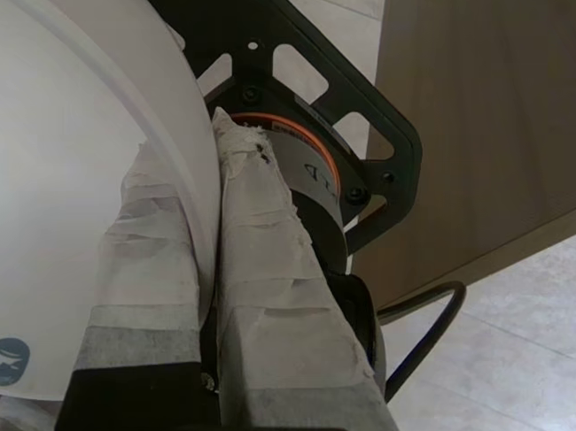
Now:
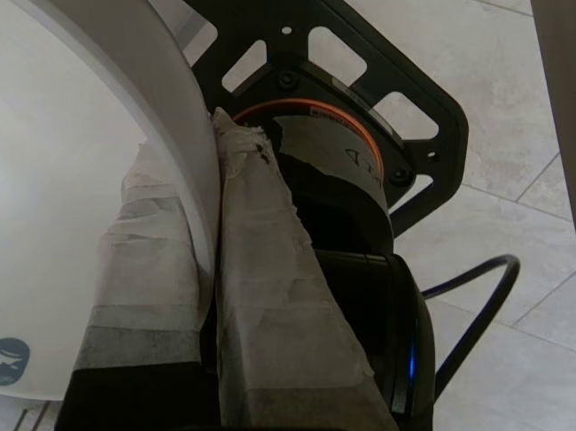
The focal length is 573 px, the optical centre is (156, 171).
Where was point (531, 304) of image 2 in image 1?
hidden
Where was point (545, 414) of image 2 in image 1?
[438, 371]
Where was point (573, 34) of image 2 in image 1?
[397, 31]
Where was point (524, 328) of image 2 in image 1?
hidden
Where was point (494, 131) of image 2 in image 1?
hidden
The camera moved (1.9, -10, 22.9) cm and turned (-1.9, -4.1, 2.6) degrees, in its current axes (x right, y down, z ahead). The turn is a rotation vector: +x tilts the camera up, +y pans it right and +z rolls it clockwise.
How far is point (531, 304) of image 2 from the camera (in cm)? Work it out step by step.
Same point in image 1: hidden, so can't triangulate
Estimated depth ≈ 115.1 cm
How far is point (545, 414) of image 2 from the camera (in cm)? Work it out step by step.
Same point in image 1: (438, 371)
Lens distortion: small
Without the rotation = (438, 371) rotated by (1.9, 4.1, -2.6) degrees = (496, 343)
Shift in y = 343 - 414 = -71 px
Pixels from centre = 343 - 171 = 172 px
Depth = (focal length * move down - pixels from centre * move ahead) / shift = (573 * (-10) - 172 * 22.9) / (-71) = (-5730 - 3938.8) / (-71) = -9668.8 / (-71) = 136.2 cm
